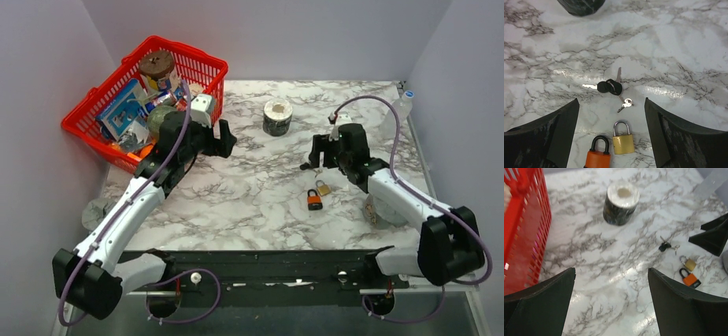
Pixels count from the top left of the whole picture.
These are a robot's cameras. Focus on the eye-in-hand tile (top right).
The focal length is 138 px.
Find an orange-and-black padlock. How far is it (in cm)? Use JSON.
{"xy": [598, 158], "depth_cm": 23.8}
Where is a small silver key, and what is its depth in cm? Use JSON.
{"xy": [626, 103], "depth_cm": 25.8}
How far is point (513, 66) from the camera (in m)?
0.30
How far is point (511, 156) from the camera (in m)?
0.06
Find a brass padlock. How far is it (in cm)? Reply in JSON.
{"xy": [623, 143], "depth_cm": 24.2}
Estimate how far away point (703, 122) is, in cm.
23.9
